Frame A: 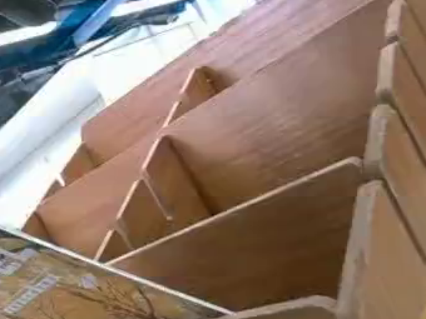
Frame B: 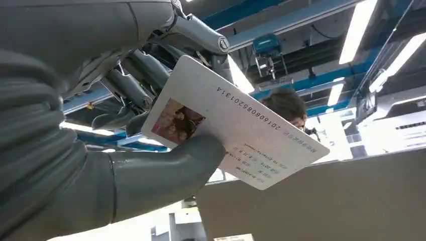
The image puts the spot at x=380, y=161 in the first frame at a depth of 10.4 centimeters.
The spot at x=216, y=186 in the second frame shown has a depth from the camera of 32.7 centimeters.
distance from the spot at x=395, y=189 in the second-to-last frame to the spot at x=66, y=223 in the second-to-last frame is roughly 17.6 centimeters
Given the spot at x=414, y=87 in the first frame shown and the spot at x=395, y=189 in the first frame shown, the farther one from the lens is the spot at x=414, y=87 in the first frame shown.
